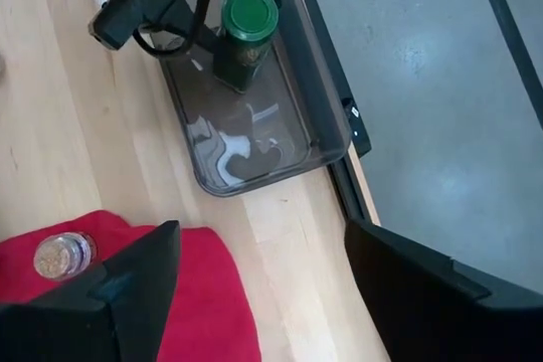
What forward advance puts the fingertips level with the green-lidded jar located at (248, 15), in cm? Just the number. 18.8
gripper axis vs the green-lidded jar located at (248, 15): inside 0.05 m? no
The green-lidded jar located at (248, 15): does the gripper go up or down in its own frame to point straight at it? up
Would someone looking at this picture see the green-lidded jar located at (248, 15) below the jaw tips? no
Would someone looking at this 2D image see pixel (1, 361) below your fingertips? yes
